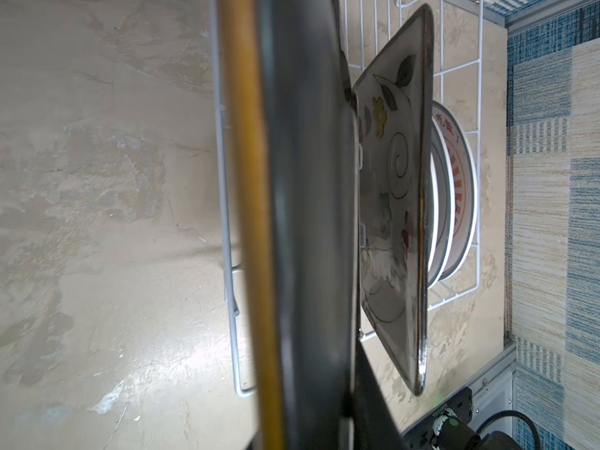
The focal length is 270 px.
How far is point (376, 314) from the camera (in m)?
0.241
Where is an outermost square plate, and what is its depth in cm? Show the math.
Pixel: (394, 86)
Edge pixels: (392, 360), (393, 36)
Size in the image = sqrt((393 - 392)**2 + (360 - 36)**2) = 324 px
True size ~ 21.0 cm
Depth = focal length * true size / size in the image = 270 * 21.0 / 324 = 17.5 cm
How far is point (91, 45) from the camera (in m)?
0.238
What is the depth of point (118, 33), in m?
0.247
